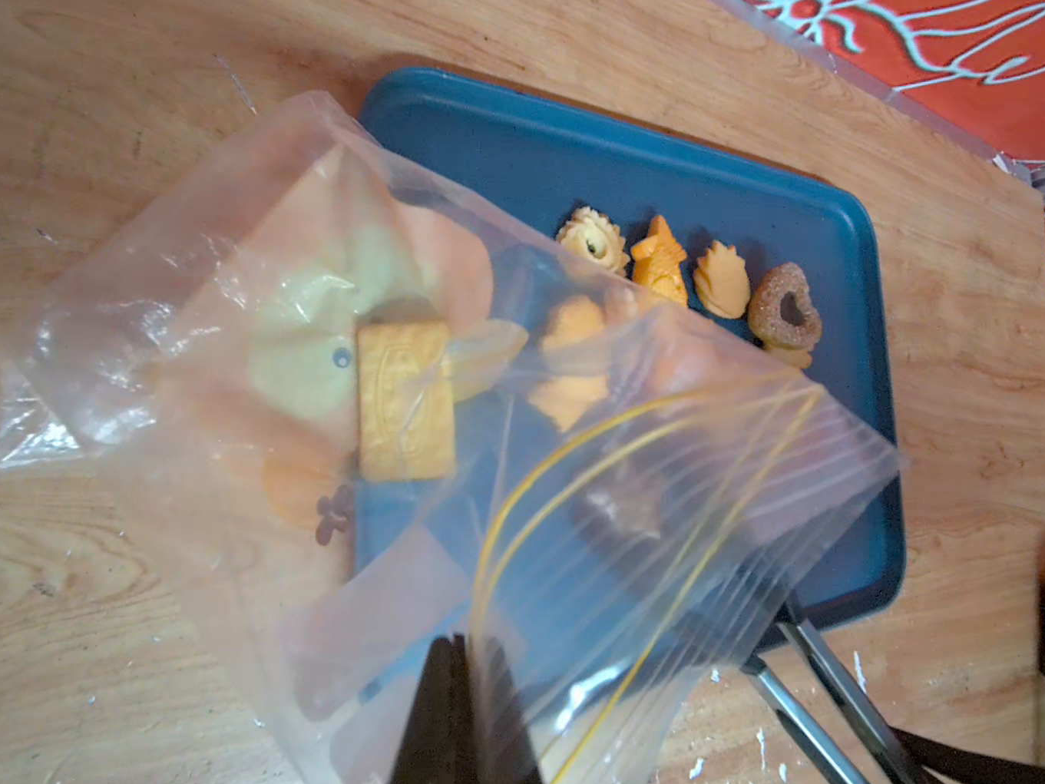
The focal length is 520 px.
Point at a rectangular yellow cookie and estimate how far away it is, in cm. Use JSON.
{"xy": [405, 395], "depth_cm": 20.4}
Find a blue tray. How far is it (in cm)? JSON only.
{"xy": [548, 158], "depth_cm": 26.6}
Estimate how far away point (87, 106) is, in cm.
18.2
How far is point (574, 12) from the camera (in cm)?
28.8
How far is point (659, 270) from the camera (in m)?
0.266
